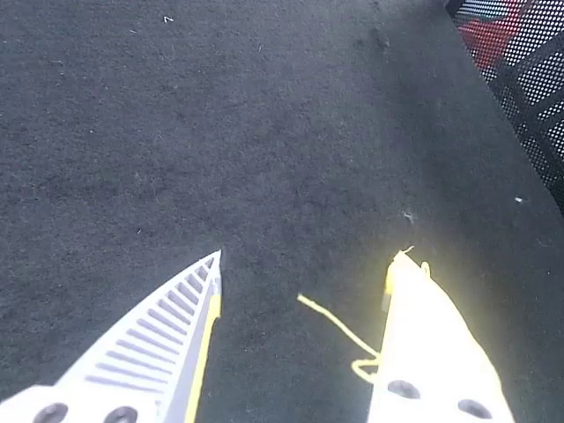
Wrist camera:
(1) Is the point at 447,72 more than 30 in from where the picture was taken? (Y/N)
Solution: N
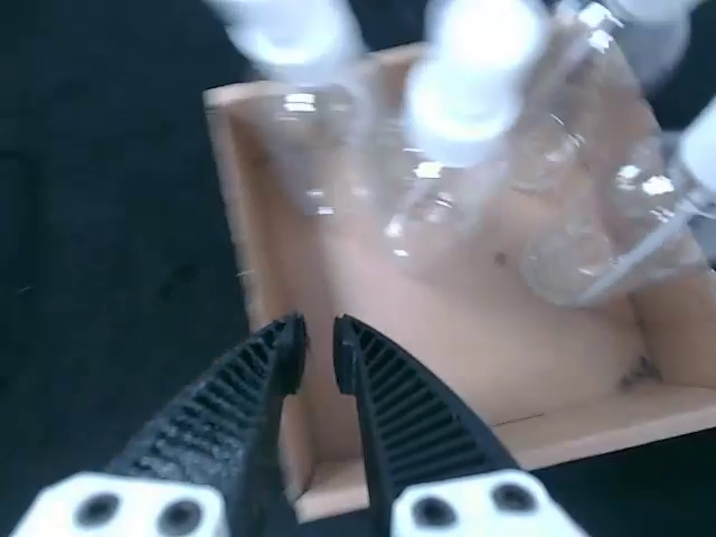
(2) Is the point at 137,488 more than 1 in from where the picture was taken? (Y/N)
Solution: Y
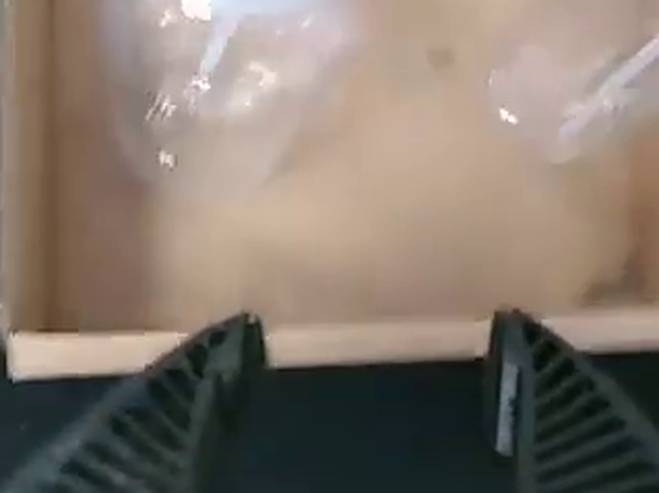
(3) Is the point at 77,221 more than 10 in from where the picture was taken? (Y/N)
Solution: N
